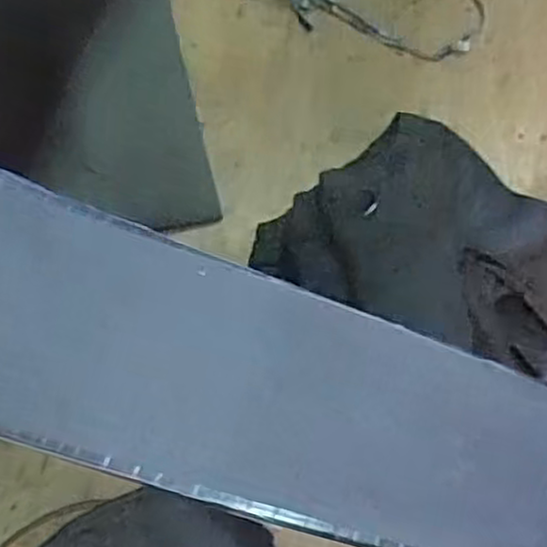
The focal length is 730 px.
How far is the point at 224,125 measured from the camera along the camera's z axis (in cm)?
149.3

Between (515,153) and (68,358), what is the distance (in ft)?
4.148

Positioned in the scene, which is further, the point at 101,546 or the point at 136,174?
the point at 136,174

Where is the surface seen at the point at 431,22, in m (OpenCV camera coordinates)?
(0.331, -0.529, 1.608)

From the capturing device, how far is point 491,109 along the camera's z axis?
60.94 inches

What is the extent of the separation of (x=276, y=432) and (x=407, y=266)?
0.780 metres

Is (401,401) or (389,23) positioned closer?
(401,401)

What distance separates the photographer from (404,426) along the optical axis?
0.426m

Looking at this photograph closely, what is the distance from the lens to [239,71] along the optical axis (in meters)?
1.531

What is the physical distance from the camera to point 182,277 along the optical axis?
46.2cm

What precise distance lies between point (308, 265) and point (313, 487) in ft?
2.536

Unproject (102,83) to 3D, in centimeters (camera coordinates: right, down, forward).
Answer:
(-33.8, -37.4, 144.0)

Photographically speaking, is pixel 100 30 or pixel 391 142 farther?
pixel 100 30

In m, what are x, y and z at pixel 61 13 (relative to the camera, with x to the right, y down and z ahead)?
(-0.424, -0.519, 1.464)

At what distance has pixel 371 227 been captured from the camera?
114.7 centimetres

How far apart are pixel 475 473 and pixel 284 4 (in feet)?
4.496

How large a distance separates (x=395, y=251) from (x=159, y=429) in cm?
79.0

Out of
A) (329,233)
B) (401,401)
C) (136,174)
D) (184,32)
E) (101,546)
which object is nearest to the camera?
(401,401)

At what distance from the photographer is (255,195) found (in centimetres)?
145.4

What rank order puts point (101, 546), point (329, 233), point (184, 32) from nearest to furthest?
1. point (101, 546)
2. point (329, 233)
3. point (184, 32)

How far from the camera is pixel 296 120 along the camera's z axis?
152.4cm

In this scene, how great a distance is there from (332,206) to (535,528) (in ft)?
2.521

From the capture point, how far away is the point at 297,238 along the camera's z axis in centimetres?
119.8
